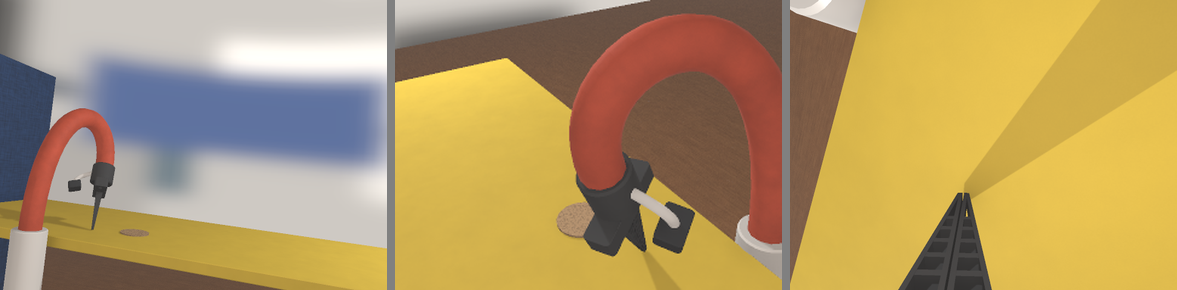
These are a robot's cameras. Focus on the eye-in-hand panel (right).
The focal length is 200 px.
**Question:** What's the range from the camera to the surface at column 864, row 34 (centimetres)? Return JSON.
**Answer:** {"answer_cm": 14.2}

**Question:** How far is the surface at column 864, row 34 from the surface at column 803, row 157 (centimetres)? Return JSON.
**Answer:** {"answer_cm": 186.3}

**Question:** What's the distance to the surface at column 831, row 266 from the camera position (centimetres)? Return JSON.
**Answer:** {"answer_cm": 22.5}

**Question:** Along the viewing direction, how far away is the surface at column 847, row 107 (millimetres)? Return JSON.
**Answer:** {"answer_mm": 163}

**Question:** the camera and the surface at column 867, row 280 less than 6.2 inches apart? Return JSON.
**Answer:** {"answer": false}

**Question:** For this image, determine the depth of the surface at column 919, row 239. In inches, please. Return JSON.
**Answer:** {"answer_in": 6.4}

